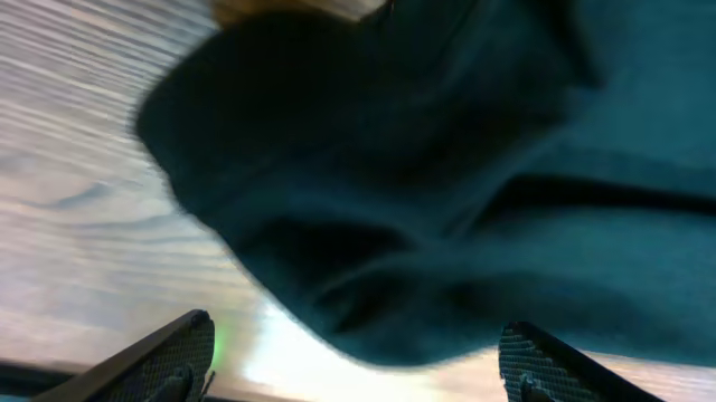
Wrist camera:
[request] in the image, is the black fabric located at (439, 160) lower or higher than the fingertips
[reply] higher
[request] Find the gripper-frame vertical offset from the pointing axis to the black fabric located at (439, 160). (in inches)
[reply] up 1.3
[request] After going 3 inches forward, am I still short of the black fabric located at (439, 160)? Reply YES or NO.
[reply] NO
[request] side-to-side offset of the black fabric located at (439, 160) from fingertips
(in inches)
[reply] right 1.1
